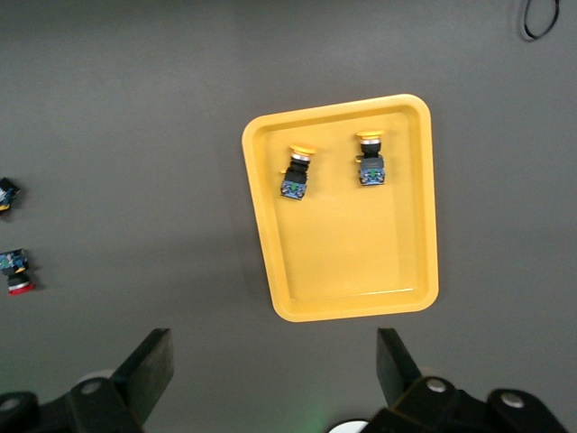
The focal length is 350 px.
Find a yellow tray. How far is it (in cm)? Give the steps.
Location: (352, 262)
Opposite edges: (332, 104), (364, 316)
Apparent size = √((364 - 332)² + (316 - 104)²) = 214 px
True size ≈ 33.5 cm
Distance from the camera = focal length × true size / apparent size = 350 × 33.5 / 214 = 54.8 cm
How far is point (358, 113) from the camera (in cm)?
48.9
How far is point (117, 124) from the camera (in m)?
0.54
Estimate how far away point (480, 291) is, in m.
0.57
